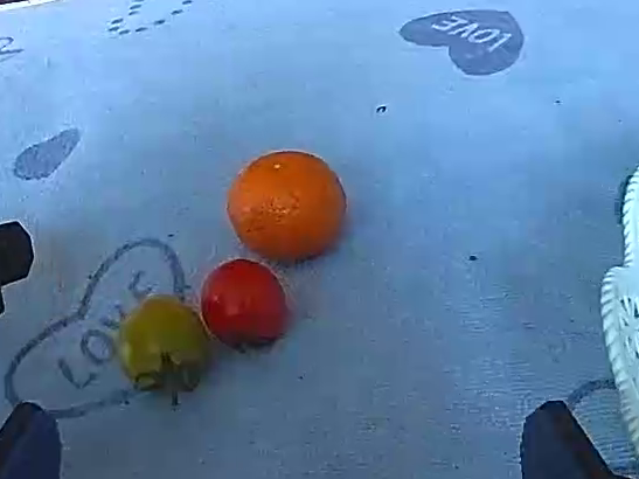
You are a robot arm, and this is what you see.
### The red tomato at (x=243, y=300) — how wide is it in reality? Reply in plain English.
roughly 2.6 cm

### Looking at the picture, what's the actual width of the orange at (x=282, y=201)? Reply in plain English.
The orange at (x=282, y=201): about 3.9 cm.

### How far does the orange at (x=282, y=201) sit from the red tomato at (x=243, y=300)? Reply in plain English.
3.9 cm or so.

